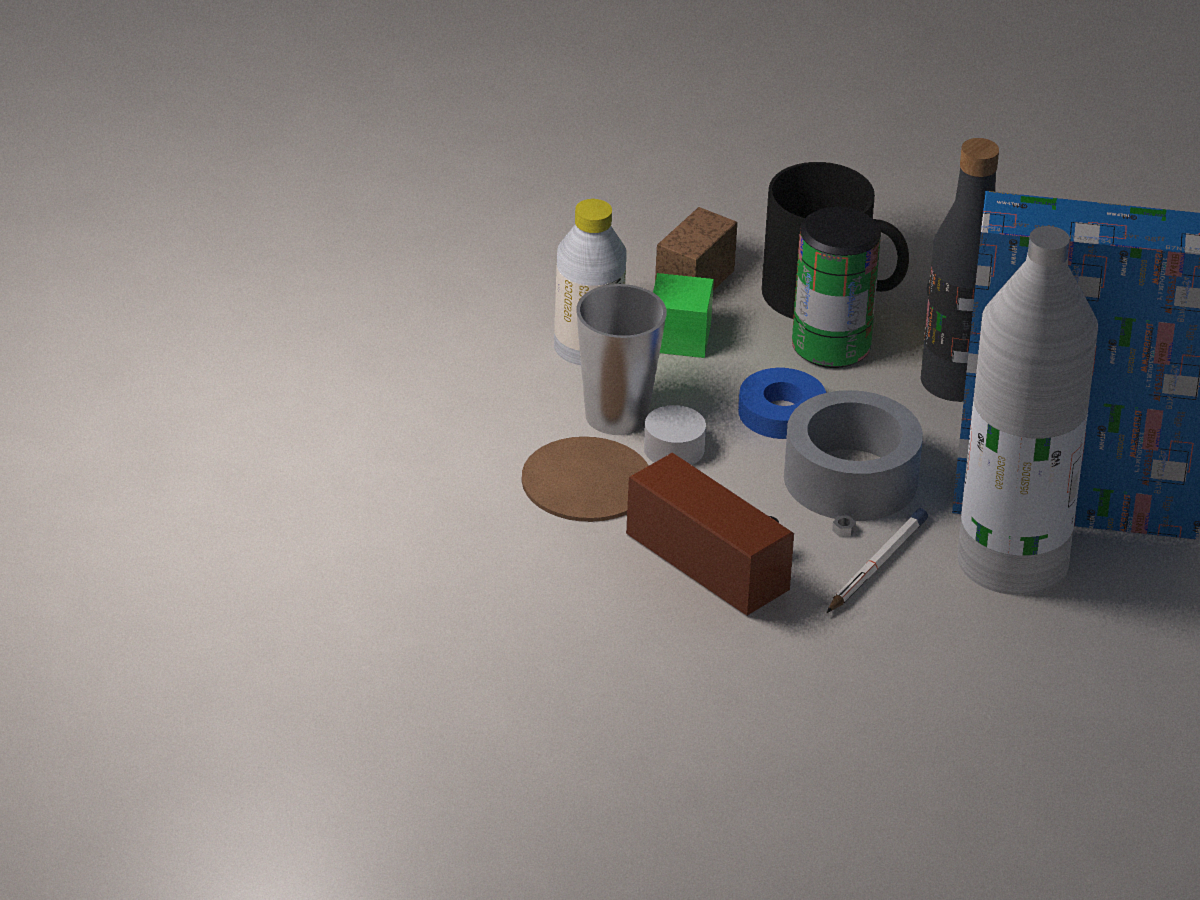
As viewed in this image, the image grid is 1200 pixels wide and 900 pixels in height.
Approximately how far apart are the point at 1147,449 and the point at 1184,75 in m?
0.672

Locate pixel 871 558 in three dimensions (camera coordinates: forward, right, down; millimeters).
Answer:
(3782, 212, 85)

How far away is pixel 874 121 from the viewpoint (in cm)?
427.9

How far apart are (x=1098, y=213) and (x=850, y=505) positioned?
31.6cm

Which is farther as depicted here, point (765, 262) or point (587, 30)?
point (587, 30)

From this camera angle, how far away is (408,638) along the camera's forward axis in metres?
3.702

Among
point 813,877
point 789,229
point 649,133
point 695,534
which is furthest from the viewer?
point 649,133

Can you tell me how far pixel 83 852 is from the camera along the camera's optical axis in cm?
350.1

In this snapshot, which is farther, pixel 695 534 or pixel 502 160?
pixel 502 160

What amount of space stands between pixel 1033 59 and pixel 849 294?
517 millimetres

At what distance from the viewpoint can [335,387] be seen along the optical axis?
394.7cm

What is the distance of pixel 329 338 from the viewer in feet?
13.121

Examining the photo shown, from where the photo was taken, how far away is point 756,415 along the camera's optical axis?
390.9 cm

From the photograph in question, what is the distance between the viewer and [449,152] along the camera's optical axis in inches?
166.06

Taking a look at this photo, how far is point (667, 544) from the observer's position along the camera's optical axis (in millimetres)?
3773

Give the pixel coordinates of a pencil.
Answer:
[879, 558]

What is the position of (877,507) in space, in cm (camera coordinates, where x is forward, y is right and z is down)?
(382.9, 22.0, 4.6)

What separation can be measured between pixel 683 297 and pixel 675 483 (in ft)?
0.862
